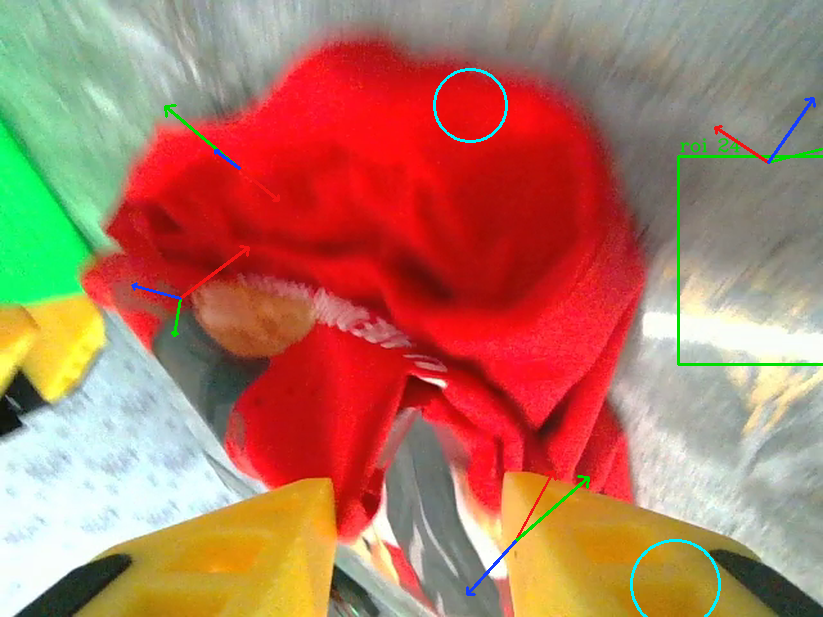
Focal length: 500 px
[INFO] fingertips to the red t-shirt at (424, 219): 0.2 cm right, 4.1 cm up and 4.3 cm forward
